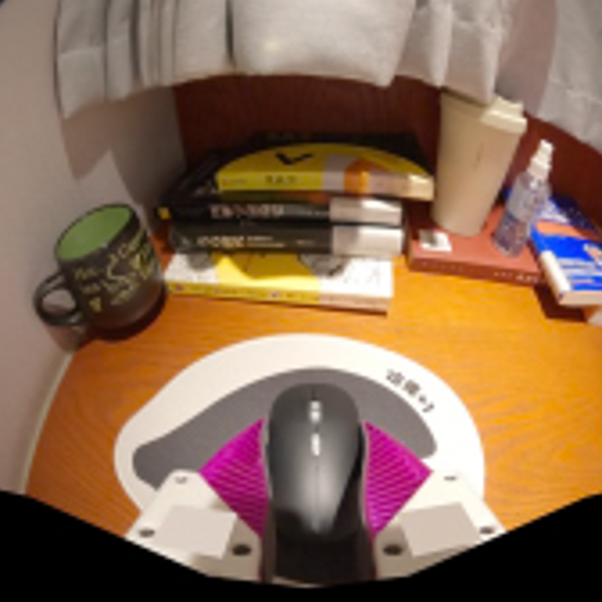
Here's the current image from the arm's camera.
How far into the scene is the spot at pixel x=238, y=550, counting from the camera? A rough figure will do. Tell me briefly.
Roughly 6 centimetres.

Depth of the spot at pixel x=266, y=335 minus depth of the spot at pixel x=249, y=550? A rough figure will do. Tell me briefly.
Around 20 centimetres deeper.

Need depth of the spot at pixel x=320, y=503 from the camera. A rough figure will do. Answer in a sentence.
The depth is 10 centimetres.

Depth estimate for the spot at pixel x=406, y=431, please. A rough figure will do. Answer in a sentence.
It's 20 centimetres away.

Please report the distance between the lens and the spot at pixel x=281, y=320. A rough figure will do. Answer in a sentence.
The depth is 27 centimetres.

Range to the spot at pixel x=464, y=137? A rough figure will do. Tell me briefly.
Looks like 23 centimetres.

